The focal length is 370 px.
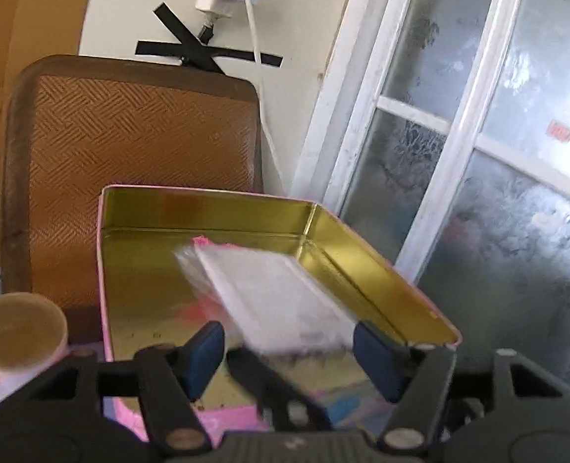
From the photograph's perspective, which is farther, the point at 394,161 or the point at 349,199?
the point at 349,199

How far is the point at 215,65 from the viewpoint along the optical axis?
45.9 centimetres

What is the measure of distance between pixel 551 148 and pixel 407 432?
17.88 inches

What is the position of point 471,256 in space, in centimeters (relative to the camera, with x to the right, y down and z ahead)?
(26.0, 3.4, 46.6)

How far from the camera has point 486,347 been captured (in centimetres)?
45.0

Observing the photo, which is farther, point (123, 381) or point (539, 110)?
point (539, 110)

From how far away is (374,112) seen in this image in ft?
1.943

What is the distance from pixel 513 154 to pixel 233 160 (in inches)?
15.08

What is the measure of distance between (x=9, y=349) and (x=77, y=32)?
339 mm

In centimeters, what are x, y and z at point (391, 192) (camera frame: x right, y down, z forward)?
(17.5, -6.5, 58.6)

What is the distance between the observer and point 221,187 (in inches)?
20.02

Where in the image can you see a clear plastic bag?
[281, 294]

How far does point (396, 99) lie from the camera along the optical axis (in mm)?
559

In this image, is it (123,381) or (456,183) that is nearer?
(123,381)

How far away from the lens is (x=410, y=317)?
361 mm

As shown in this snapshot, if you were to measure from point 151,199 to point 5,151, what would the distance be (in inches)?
7.48

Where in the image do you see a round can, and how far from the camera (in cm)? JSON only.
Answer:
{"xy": [16, 338], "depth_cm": 19.5}

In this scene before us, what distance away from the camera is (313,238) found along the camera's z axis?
536 millimetres

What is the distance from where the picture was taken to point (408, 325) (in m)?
0.361
